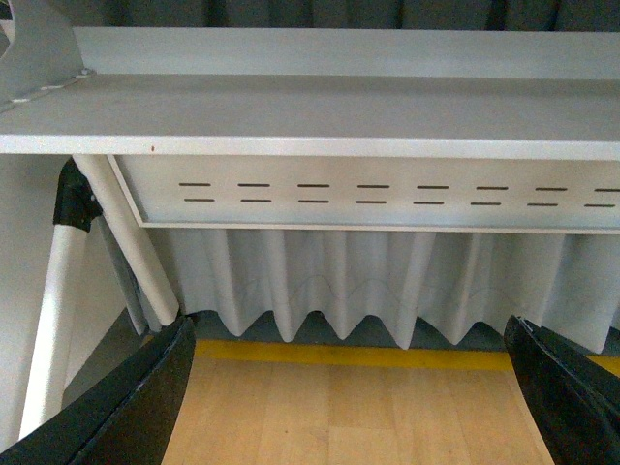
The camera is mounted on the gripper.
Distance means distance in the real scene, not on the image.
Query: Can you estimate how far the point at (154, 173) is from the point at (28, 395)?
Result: 309 millimetres.
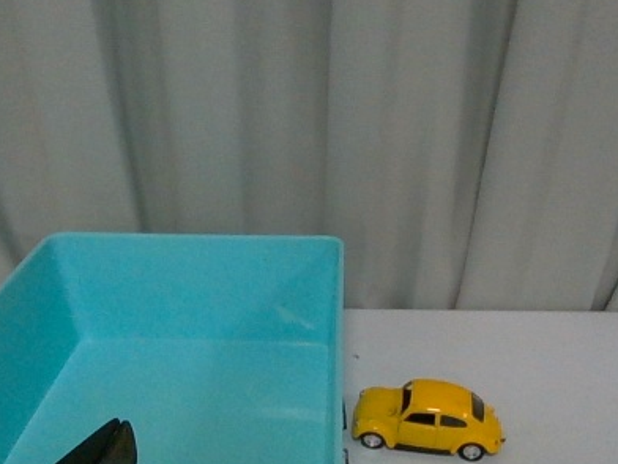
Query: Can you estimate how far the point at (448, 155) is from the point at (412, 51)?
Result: 92 millimetres.
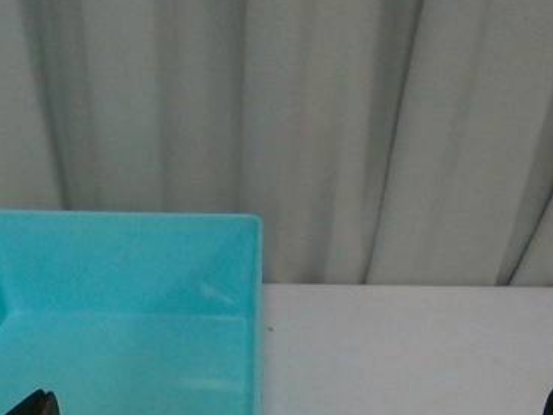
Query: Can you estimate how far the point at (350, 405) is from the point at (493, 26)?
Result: 308 millimetres.
